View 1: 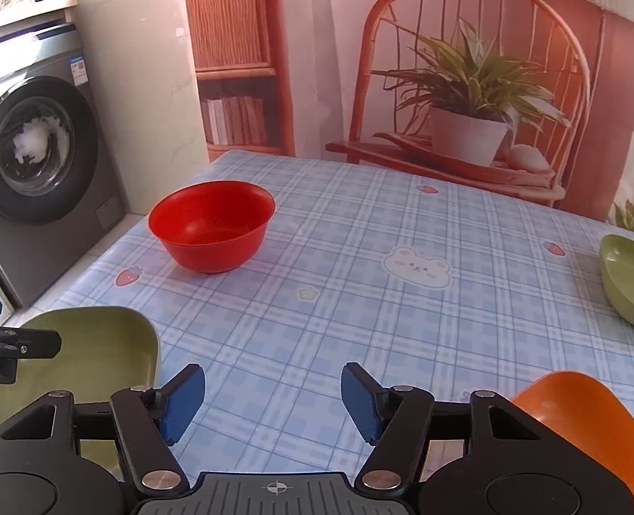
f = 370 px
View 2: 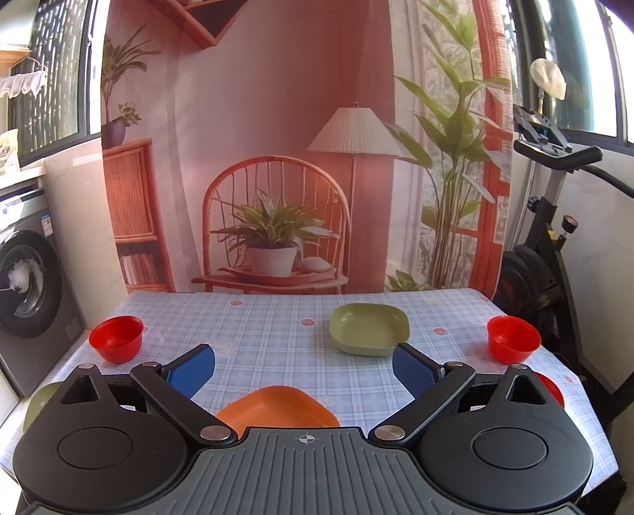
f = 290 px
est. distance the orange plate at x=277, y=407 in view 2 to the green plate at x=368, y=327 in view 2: 26 cm
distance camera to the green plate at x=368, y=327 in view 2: 57 cm
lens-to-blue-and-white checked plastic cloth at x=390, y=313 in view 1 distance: 30 cm
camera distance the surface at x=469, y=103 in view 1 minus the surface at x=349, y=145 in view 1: -13 cm
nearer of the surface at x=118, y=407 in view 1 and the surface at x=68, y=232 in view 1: The surface at x=118, y=407 in view 1
